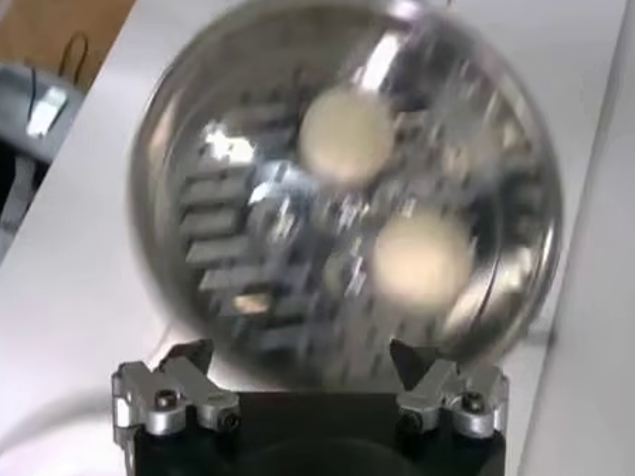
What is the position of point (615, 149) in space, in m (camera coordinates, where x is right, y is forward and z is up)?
(0.366, 0.599, 0.109)

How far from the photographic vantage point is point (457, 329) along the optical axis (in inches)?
13.85

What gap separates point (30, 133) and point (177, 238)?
0.875 meters

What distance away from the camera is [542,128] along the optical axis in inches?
13.63

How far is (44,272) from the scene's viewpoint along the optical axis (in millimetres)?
474

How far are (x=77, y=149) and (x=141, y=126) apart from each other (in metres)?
0.264

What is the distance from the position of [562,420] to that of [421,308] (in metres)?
0.256

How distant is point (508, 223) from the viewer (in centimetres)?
35.4

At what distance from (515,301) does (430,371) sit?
167mm

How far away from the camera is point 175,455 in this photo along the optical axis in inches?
5.17

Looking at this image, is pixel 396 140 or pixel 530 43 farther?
pixel 530 43

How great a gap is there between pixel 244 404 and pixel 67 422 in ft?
1.255

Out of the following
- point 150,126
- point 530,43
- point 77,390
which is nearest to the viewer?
point 150,126

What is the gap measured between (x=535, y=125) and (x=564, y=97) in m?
0.341

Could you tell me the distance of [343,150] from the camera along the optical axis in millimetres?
370

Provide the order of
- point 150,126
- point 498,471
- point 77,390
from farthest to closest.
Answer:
point 77,390
point 150,126
point 498,471

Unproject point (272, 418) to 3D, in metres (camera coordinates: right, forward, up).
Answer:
(-0.015, 0.153, -0.060)

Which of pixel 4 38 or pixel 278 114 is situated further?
pixel 4 38

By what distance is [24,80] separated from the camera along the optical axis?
102.8cm

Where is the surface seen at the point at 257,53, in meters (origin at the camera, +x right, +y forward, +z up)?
(-0.051, 0.381, 0.153)

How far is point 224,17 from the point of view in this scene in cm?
32.1

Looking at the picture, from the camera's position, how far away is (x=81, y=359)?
1.522ft

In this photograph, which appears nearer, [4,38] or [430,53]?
[430,53]
